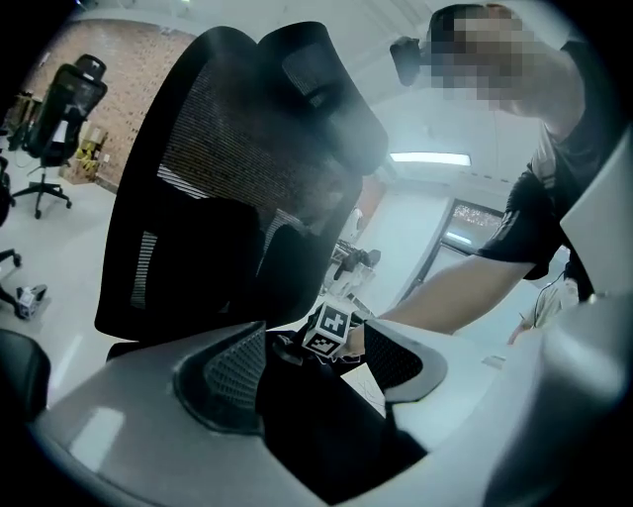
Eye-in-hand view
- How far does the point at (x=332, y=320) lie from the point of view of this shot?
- Close to 0.9 feet.
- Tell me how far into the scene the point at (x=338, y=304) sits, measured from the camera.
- The camera is 7.6 feet from the point at (x=338, y=304).
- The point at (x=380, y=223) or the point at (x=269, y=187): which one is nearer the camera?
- Looks like the point at (x=269, y=187).
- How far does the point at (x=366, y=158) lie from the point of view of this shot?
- I'd estimate 1.0 feet.
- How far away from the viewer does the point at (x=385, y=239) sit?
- 9.0 feet.
